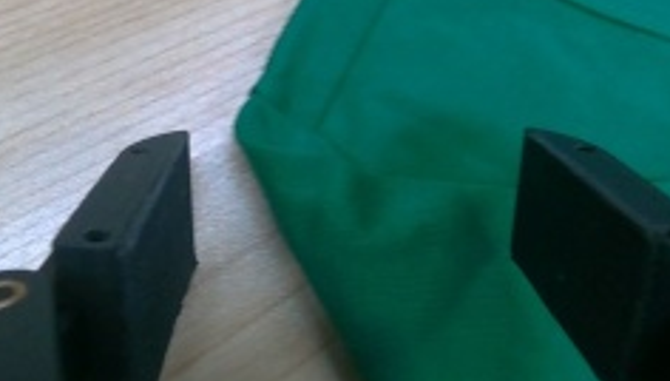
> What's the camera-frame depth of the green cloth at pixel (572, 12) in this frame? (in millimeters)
Estimated at 130 millimeters.
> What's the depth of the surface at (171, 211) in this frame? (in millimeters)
Estimated at 82 millimeters.
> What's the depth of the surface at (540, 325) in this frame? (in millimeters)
Estimated at 99 millimeters.
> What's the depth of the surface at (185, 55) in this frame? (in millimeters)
Estimated at 114 millimeters.
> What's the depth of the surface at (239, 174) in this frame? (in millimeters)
Estimated at 113 millimeters.
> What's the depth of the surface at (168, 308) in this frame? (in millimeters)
Estimated at 80 millimeters.
